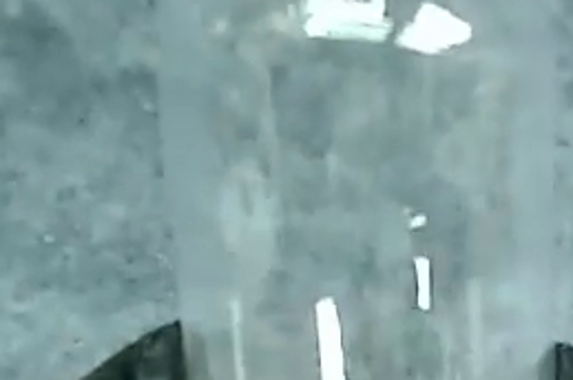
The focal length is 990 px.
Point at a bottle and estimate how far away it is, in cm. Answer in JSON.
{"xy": [361, 98], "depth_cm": 11.8}
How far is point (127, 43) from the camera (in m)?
0.125
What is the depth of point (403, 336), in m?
0.125
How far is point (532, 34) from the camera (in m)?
0.123
